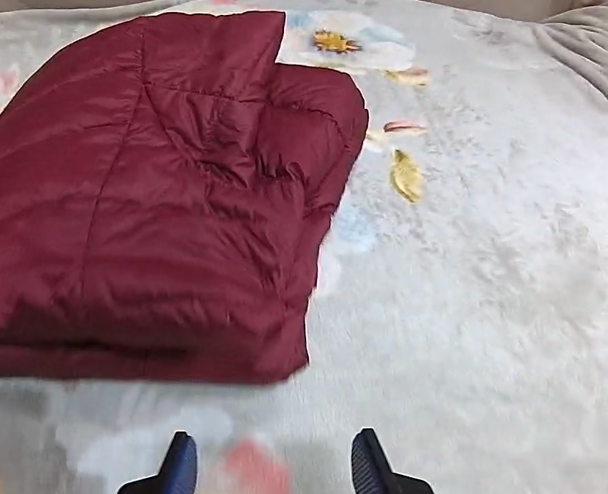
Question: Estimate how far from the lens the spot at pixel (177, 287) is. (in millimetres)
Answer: Somewhere near 182 millimetres.

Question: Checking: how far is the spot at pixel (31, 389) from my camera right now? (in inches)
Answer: About 8.6 inches.

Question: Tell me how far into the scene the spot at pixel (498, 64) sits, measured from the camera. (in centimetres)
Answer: About 50.8 centimetres from the camera.

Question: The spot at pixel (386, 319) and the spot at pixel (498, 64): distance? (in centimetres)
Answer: Just about 43.4 centimetres.

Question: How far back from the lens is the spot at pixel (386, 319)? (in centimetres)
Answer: 26.7 centimetres from the camera.

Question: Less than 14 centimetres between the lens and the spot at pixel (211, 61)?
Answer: no

